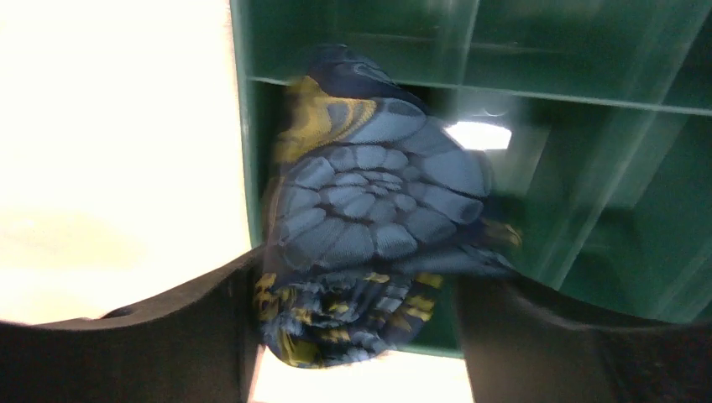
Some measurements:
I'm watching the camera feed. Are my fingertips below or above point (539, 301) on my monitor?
In the shot, the fingertips are above point (539, 301).

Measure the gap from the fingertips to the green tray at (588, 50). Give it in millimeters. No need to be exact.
The Euclidean distance from the gripper fingertips to the green tray at (588, 50) is 136mm.

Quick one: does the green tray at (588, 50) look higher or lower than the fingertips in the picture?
The green tray at (588, 50) is higher in the picture.

